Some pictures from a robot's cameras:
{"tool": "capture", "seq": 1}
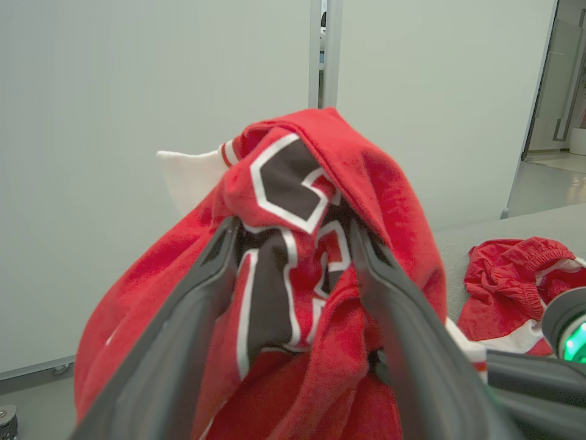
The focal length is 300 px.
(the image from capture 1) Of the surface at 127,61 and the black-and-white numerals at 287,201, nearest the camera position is the black-and-white numerals at 287,201.
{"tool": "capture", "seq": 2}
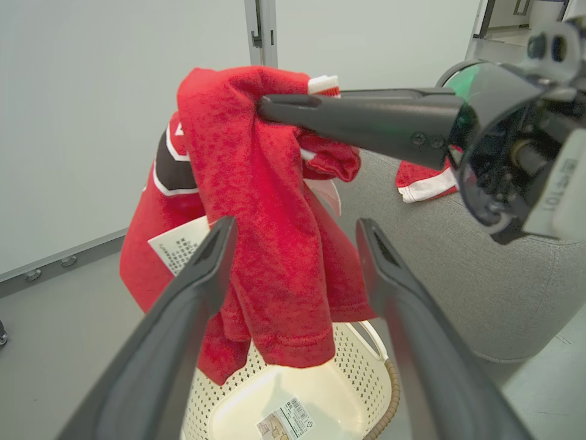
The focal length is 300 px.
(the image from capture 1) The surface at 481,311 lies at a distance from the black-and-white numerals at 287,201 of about 50 cm.
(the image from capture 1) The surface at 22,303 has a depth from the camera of 65 cm.
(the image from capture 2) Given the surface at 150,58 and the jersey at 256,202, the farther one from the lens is the surface at 150,58.
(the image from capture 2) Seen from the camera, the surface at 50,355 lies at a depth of 62 cm.
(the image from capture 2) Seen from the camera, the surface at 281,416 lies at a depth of 52 cm.
